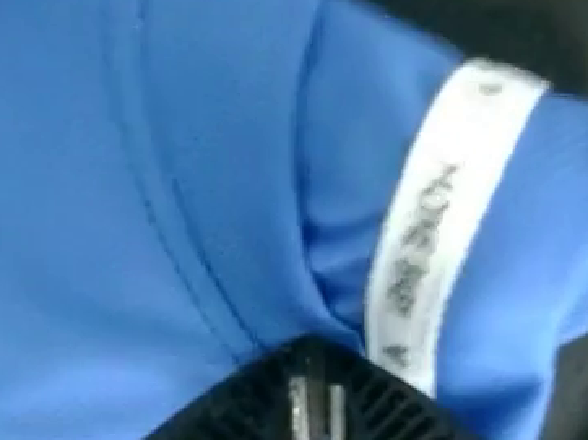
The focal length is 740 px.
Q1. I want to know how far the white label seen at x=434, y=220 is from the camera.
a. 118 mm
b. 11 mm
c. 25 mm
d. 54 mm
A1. a

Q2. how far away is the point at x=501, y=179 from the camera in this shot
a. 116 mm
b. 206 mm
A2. a

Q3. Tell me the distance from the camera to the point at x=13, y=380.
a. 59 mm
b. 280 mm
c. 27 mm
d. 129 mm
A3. d

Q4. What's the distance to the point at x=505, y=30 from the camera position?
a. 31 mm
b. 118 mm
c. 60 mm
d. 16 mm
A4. b

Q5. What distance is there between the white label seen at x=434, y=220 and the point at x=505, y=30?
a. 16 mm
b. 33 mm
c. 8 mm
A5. b

